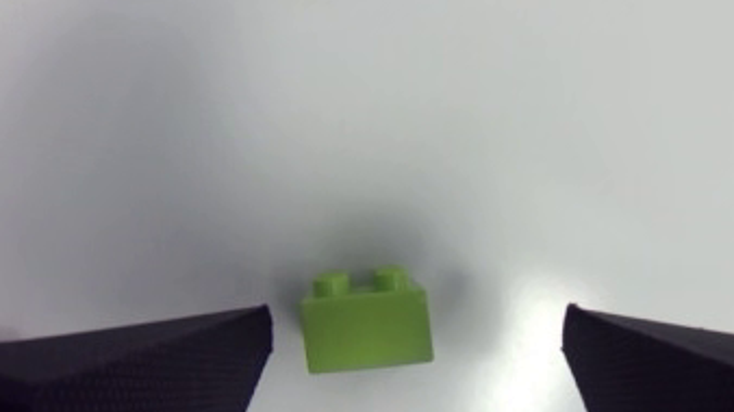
Input: Do you think the spot at (578, 1) or the lime-green brick near (368, 319) is closer to the camera?
Output: lime-green brick near (368, 319)
Input: i need the depth for the spot at (229, 230)
I need it in inches. Leave out the unit.
Output: 5.9
Input: Estimate the camera's range to the spot at (654, 24). I need it in inches. Leave out the unit.
Output: 6.1
Input: distance the lime-green brick near (368, 319) and the spot at (709, 235)
I need it in inches. Leave out the unit.
Output: 5.2
Input: Please determine how far apart the spot at (689, 33) and the spot at (578, 1) are. I need it in inches. Leave out the unit.
Output: 2.0
Input: Camera distance of the spot at (689, 33)? I need it in inches. Leave out the unit.
Output: 6.1
Input: How far off is the spot at (709, 235) from whoever took this picture? I need it in inches. Leave out the unit.
Output: 6.0
Input: Need depth of the spot at (678, 237) from the camera. I need it in inches. Leave out the unit.
Output: 6.0
